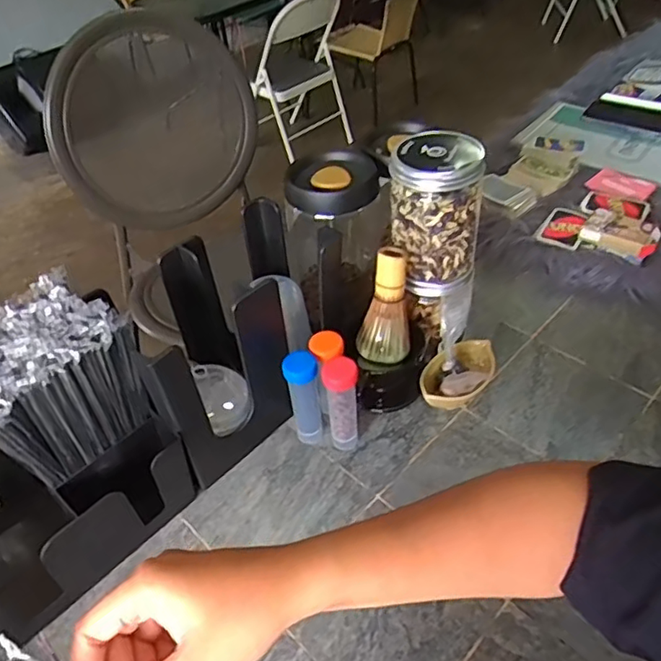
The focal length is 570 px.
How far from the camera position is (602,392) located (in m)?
0.662

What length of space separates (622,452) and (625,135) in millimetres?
702

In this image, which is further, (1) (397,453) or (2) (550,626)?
(1) (397,453)

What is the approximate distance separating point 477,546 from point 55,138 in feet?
3.526

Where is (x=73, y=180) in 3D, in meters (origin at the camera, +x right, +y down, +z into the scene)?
(-0.505, -0.295, 1.128)

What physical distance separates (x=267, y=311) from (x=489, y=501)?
0.913 ft

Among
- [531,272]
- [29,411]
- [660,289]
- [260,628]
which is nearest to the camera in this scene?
[260,628]

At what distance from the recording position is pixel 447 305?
0.621 metres

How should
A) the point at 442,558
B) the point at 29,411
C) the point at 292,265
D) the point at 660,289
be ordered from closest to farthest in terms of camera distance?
the point at 442,558 < the point at 29,411 < the point at 292,265 < the point at 660,289

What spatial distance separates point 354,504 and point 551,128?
0.844 m

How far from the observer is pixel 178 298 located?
1.981 ft

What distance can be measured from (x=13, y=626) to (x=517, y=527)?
1.351ft

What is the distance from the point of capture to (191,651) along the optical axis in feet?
0.877

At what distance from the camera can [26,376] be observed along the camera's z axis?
0.436 meters

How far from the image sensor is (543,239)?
0.840 m

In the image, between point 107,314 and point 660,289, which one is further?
point 660,289

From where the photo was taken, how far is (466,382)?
608mm

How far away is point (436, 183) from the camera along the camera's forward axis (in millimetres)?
531

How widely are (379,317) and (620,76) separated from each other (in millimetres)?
1007

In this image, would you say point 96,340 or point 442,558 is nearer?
point 442,558

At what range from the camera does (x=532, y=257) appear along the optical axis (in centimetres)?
82.1

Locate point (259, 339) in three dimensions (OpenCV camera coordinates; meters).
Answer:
(-0.067, 0.009, 0.542)

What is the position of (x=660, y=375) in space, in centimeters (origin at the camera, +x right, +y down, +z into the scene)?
(38.7, 5.3, 67.3)
